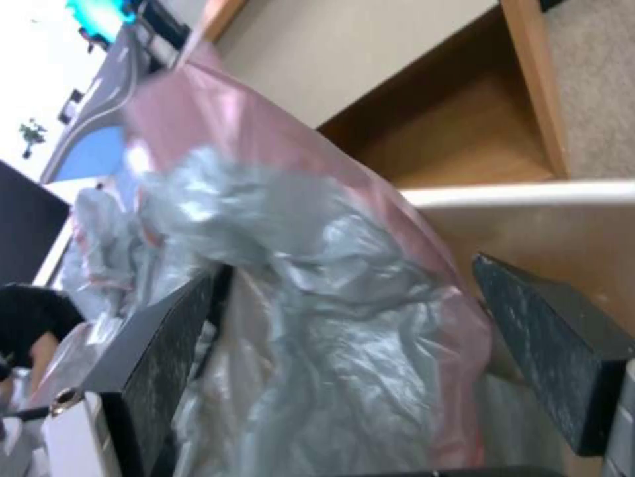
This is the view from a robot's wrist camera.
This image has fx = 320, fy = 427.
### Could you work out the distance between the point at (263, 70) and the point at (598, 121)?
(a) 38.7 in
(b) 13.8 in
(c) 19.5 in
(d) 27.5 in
c

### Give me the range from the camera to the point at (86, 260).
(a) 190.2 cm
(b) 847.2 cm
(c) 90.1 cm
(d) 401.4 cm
c

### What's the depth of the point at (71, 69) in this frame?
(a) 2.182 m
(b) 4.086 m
b

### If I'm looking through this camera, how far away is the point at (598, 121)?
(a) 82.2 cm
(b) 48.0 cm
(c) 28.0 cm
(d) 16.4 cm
b

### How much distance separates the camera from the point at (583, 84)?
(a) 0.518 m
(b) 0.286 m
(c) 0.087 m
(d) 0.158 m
a

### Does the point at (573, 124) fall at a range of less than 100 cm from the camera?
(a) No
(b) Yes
b

